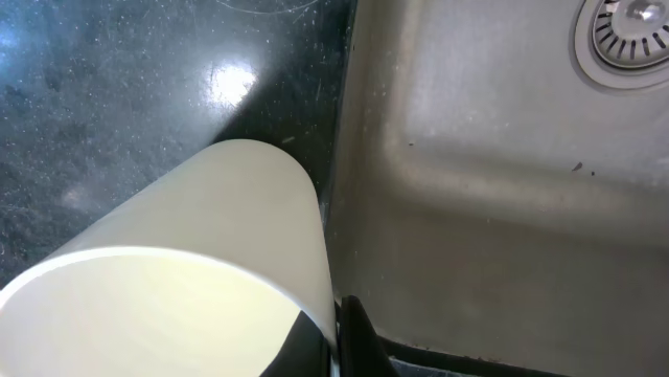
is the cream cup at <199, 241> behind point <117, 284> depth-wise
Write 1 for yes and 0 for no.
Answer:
0
